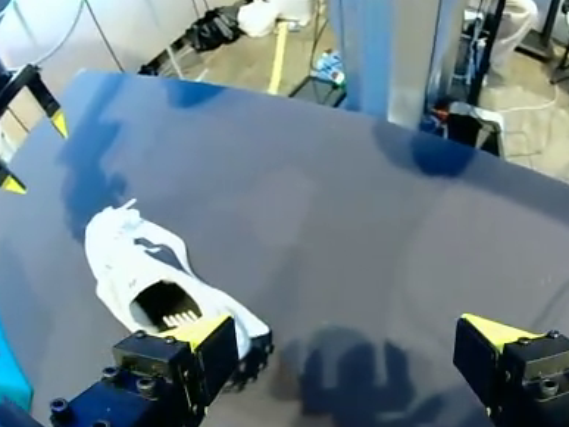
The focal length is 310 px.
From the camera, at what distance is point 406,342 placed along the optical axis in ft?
0.89

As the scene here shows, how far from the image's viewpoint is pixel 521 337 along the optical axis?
64 mm

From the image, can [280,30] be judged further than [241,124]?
Yes

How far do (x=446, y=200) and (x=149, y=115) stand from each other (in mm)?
531

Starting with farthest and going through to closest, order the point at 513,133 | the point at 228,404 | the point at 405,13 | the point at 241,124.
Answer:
the point at 513,133 → the point at 405,13 → the point at 241,124 → the point at 228,404

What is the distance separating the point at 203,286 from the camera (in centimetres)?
28.7

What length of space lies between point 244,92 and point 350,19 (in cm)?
33.4

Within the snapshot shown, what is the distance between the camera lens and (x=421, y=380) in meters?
0.25

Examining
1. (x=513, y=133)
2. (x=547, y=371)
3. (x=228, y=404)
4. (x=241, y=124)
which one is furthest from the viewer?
(x=513, y=133)

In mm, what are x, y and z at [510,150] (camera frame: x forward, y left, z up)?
(1188, -1077, 302)

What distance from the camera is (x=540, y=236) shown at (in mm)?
279

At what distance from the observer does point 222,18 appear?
202.3 cm

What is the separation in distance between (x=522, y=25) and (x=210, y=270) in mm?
1603

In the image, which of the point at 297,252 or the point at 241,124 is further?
the point at 241,124

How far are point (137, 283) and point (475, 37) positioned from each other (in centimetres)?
176.5

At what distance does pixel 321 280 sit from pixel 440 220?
15.3 centimetres

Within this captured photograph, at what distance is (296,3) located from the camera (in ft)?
6.38

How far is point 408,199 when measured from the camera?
34.6 centimetres

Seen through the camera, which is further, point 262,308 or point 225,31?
point 225,31

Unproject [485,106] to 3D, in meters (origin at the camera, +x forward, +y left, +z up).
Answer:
(1.353, -1.068, 0.585)

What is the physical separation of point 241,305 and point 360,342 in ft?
0.43

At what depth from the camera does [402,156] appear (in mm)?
377

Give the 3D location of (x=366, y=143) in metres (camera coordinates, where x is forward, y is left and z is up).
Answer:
(0.399, -0.109, 0.094)
